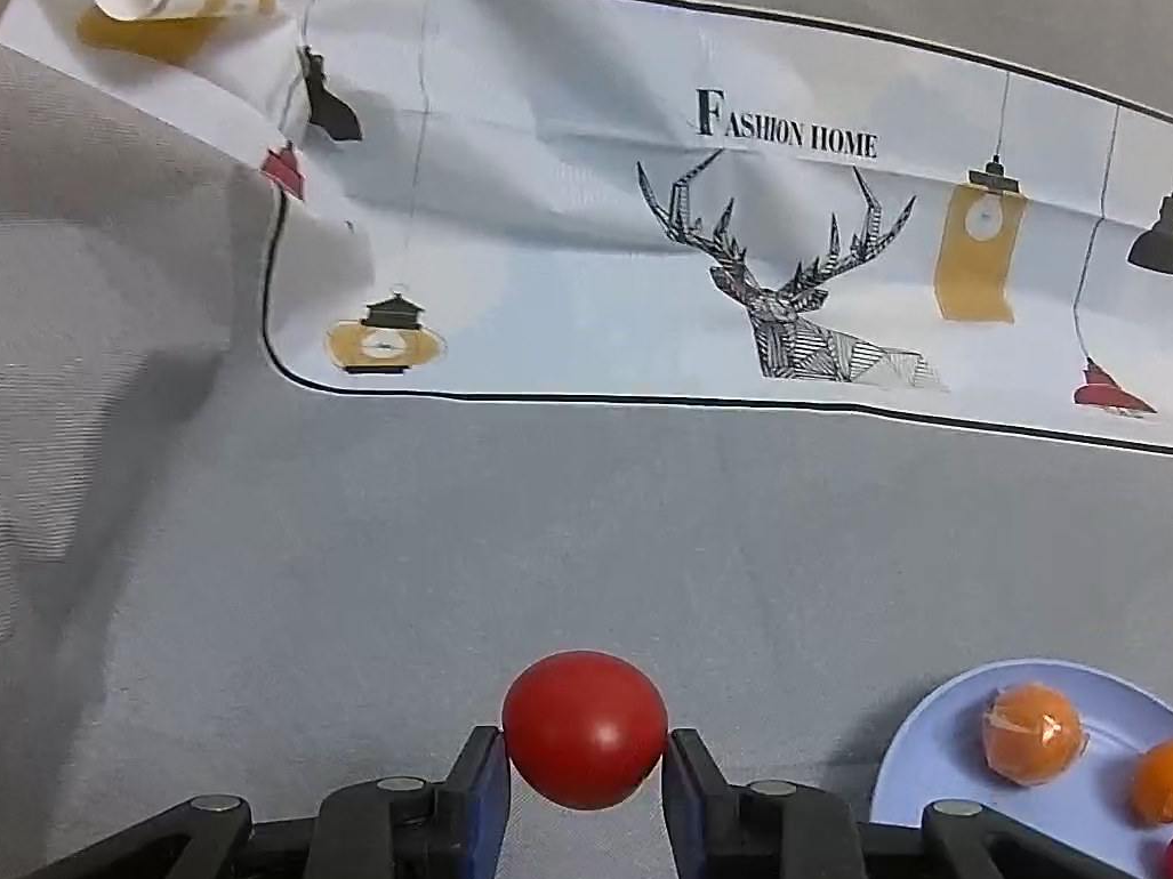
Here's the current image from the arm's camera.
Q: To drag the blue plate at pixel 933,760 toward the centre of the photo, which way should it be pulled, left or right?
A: left
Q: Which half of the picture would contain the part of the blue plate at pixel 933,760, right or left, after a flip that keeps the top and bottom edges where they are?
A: left
